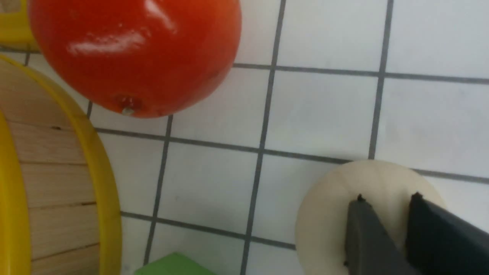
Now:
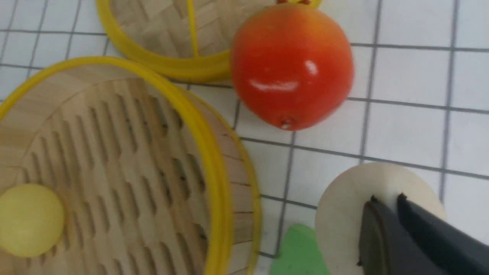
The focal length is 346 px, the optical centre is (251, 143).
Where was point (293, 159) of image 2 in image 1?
[167, 158]
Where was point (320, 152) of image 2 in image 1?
[205, 147]
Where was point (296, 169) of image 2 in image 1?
[172, 172]
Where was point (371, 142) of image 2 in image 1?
[274, 128]
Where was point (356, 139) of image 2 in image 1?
[255, 125]
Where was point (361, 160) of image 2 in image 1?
[260, 155]
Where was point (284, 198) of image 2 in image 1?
[154, 216]
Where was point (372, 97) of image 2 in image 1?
[277, 63]
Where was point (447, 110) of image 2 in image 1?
[381, 78]
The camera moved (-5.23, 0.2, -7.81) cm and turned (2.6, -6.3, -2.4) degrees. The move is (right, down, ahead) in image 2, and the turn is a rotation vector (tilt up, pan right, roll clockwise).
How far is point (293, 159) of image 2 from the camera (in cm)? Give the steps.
Match in image 1: (167, 158)
Lens distortion: small
With the camera's turn undone = (167, 158) rotated by (-2.6, 6.3, 2.4) degrees = (205, 171)
Disparity in x = 205 - 293 = -88 px
Pixels from centre = 205 - 251 = -46 px
Depth = (focal length * move right - pixels from centre * move ahead) / disparity = (346 * (-5.23) - (-46) * (-7.81)) / (-88) = (-1809.58 - 359.26) / (-88) = -2168.84 / (-88) = 24.6 cm
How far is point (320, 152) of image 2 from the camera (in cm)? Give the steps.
Match in image 1: (205, 147)
Lens distortion: small
With the camera's turn undone = (205, 147) rotated by (-2.6, 6.3, 2.4) degrees = (243, 162)
Disparity in x = 243 - 320 = -77 px
Pixels from centre = 243 - 251 = -8 px
Depth = (focal length * move right - pixels from centre * move ahead) / disparity = (346 * (-5.23) - (-8) * (-7.81)) / (-77) = (-1809.58 - 62.48) / (-77) = -1872.06 / (-77) = 24.3 cm
